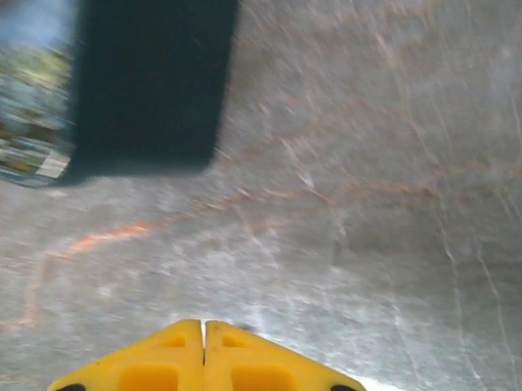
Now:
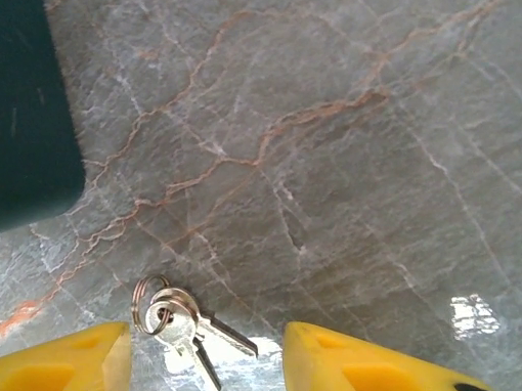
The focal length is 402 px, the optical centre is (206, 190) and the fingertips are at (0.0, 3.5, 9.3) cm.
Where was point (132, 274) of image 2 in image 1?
[218, 236]
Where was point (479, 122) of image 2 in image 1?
[489, 239]
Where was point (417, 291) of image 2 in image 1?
[399, 329]
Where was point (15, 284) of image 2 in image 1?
[138, 208]
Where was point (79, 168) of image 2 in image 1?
[209, 152]
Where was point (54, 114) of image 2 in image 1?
[208, 109]
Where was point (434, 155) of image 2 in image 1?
[450, 247]
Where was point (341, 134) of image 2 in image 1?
[393, 207]
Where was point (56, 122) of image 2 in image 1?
[207, 115]
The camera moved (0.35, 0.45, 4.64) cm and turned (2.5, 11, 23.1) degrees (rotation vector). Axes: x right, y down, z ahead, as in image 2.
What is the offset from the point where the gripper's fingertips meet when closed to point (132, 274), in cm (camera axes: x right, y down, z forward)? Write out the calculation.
In image 1: (218, 236)
Lens distortion: small
Without the rotation = (218, 236) rotated by (-2.5, -11, -23.1) degrees = (163, 261)
Shift in x = 163 - 132 = 31 px
Pixels from centre = 163 - 206 = -43 px
Depth = (focal length * move right - pixels from centre * move ahead) / shift = (402 * 0.35 - (-43) * 4.64) / 31 = (140.7 - (-199.52)) / 31 = 340.22 / 31 = 11.0 cm
Right of the camera = (x - centre x) * depth / focal length = (132 - 206) * 11.0 / 402 = -2.0 cm
Down from the camera = (y - centre y) * depth / focal length = (274 - 190) * 11.0 / 402 = 2.3 cm
Offset = (right, down, depth) - fingertips = (-2.0, 2.3, 11.0) - (0.0, 3.5, 9.3) = (-2.0, -1.2, 1.7) cm
Is that point where the fingertips would close? no
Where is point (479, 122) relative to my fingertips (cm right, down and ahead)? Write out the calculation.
In image 1: (489, 239)
Lens distortion: small
Without the rotation = (489, 239) rotated by (-2.5, -11, -23.1) degrees = (388, 161)
Shift in x = 388 - 479 = -91 px
Pixels from centre = 388 - 206 = 182 px
Depth = (focal length * move right - pixels from centre * move ahead) / shift = (402 * 0.35 - 182 * 4.64) / (-91) = (140.7 - 844.48) / (-91) = -703.78 / (-91) = 7.7 cm
Right of the camera = (x - centre x) * depth / focal length = (479 - 206) * 7.7 / 402 = 5.2 cm
Down from the camera = (y - centre y) * depth / focal length = (122 - 190) * 7.7 / 402 = -1.3 cm
Offset = (right, down, depth) - fingertips = (5.2, -1.3, 7.7) - (0.0, 3.5, 9.3) = (5.2, -4.8, -1.6) cm
Is that point where the fingertips would close? no
